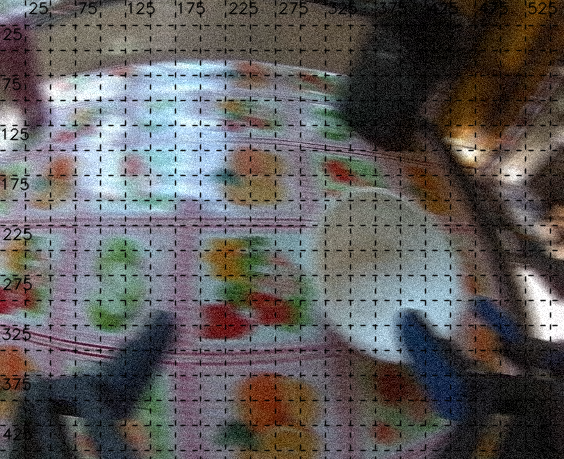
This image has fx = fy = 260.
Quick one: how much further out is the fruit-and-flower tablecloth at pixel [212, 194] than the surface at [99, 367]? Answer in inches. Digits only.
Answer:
7.9
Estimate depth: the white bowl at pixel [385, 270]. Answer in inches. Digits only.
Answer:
9.6
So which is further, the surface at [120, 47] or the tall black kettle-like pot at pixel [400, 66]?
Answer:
surface at [120, 47]
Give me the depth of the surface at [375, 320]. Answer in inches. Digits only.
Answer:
8.6
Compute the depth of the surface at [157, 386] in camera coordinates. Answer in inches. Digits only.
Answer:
6.2
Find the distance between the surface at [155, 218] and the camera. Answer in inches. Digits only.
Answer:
9.2
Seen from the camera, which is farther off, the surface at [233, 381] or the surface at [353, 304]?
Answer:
surface at [353, 304]
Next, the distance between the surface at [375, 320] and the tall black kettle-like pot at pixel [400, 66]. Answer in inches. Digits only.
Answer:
12.0
